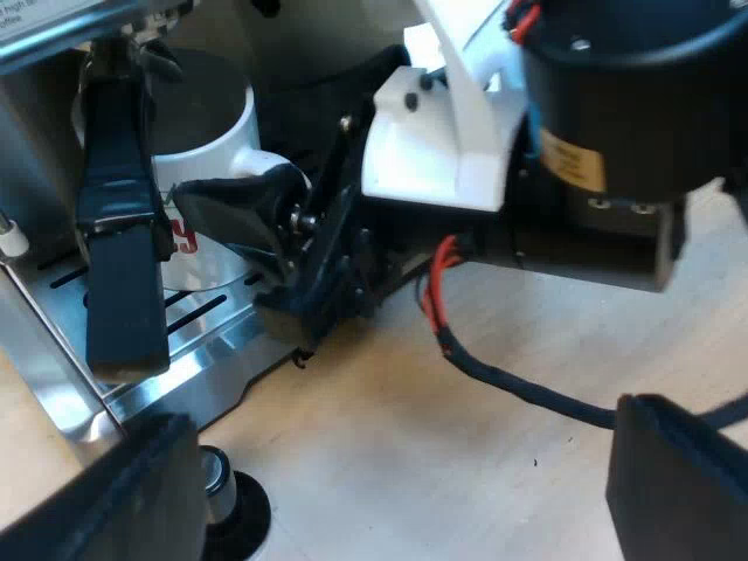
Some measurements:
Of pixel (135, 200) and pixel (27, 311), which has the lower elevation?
pixel (27, 311)
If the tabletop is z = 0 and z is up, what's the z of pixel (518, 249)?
18.2 centimetres
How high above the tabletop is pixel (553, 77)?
25.6 centimetres
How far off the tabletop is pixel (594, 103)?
25.3 centimetres
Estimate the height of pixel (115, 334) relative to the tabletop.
19.4 centimetres
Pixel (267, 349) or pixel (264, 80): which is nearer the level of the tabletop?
pixel (267, 349)
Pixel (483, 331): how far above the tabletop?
0.0 centimetres
